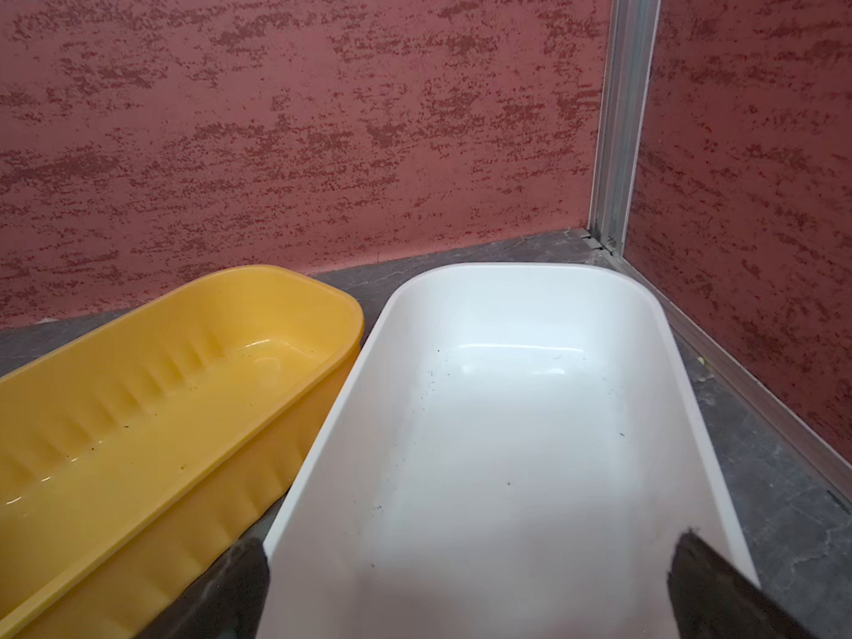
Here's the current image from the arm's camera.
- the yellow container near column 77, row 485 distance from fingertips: 282mm
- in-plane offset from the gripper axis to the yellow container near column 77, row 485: 231mm left / 104mm down
